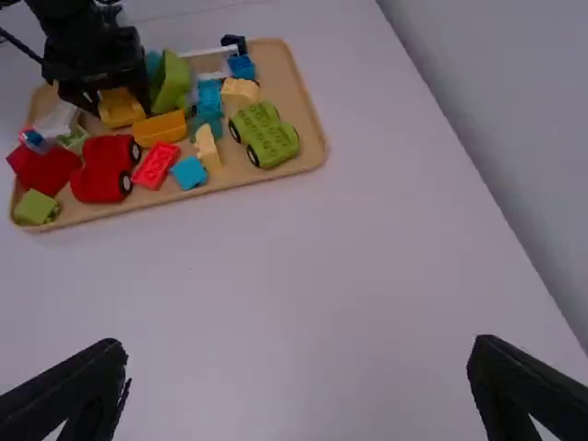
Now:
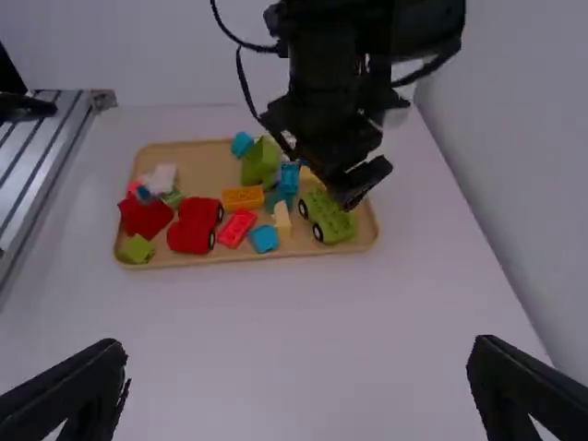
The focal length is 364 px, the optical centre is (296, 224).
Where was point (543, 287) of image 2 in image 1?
[522, 181]
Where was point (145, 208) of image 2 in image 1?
[42, 157]
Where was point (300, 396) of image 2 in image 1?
[242, 347]
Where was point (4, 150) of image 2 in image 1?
out of view
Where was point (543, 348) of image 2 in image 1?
[524, 252]
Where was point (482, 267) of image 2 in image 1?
[451, 169]
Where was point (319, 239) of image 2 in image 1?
[256, 163]
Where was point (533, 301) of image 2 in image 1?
[511, 200]
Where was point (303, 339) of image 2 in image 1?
[243, 282]
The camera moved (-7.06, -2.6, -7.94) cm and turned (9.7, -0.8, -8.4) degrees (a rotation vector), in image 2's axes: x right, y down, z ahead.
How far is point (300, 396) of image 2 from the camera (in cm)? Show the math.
Match in image 1: (242, 347)
Lens distortion: small
With the camera's turn undone = (242, 347) rotated by (-9.7, 0.8, 8.4) degrees = (220, 410)
Disparity in x = 220 - 300 = -80 px
Pixels from centre = 220 - 296 = -76 px
Depth = (focal length * move right - pixels from centre * move ahead) / disparity = (364 * (-7.06) - (-76) * (-7.94)) / (-80) = (-2569.84 - 603.44) / (-80) = -3173.28 / (-80) = 39.7 cm
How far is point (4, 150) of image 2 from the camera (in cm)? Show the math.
Match in image 1: out of view, so can't triangulate
Depth by eye ≈ 58.7 cm
